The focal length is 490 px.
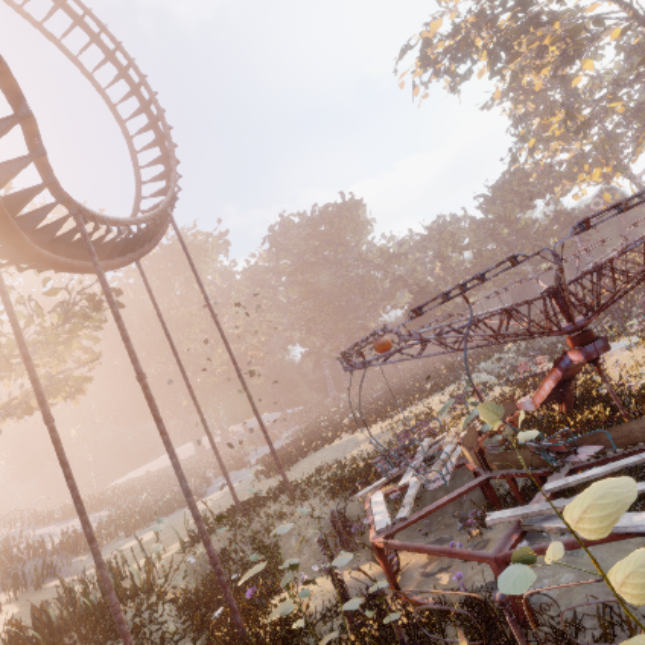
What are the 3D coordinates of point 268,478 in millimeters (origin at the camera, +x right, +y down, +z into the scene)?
(-2846, 8040, 25437)

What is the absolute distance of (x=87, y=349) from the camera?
28.2m

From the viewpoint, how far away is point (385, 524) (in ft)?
31.1

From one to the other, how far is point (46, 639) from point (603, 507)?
1129cm

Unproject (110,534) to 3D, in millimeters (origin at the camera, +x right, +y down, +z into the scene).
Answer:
(-12887, 12788, 29410)

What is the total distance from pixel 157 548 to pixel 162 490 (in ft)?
111

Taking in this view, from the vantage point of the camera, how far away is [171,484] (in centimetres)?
4634

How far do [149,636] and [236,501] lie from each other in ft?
22.4

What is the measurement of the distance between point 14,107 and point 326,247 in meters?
60.6

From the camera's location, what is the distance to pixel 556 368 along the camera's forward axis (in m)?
12.1

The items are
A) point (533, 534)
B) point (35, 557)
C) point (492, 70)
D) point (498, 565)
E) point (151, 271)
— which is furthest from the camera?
point (151, 271)

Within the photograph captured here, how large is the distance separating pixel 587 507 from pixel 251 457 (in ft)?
168

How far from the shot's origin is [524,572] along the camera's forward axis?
11.6 feet

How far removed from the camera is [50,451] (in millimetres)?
57618

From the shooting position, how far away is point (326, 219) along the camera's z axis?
224 feet

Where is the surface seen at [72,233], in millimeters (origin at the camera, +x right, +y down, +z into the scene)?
(-5780, -2066, 10939)

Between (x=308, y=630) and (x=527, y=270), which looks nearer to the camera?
(x=308, y=630)

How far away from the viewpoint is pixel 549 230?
60.0m

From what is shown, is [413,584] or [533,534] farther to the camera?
[413,584]

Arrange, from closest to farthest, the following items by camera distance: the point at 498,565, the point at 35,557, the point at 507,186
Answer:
the point at 498,565, the point at 35,557, the point at 507,186

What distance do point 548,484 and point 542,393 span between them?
650 centimetres

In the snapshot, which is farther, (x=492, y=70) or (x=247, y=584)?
(x=492, y=70)

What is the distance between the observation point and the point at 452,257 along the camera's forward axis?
249 ft
